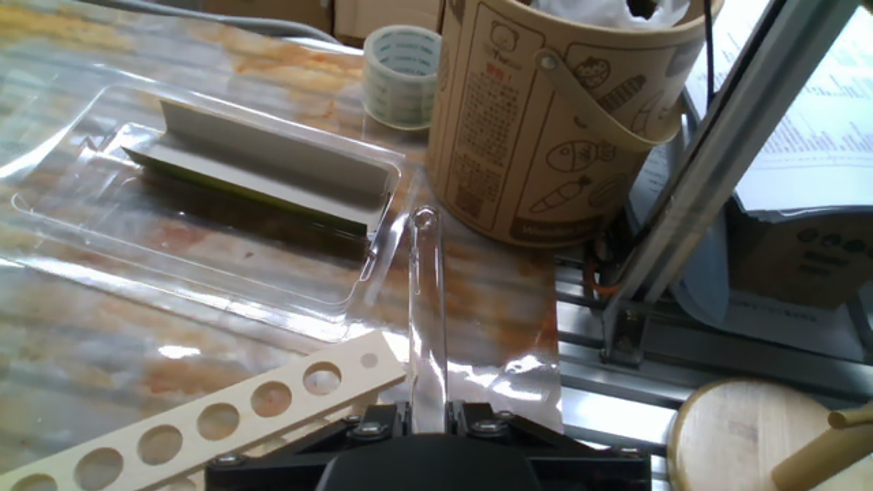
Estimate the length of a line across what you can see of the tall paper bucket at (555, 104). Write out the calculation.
Real size: about 20.1 cm
Edge pixels: (433, 123), (678, 123)
Apparent size = 678 - 433 = 245 px
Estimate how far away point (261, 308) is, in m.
0.47
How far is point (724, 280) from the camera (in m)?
0.51
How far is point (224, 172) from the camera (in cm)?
54.9
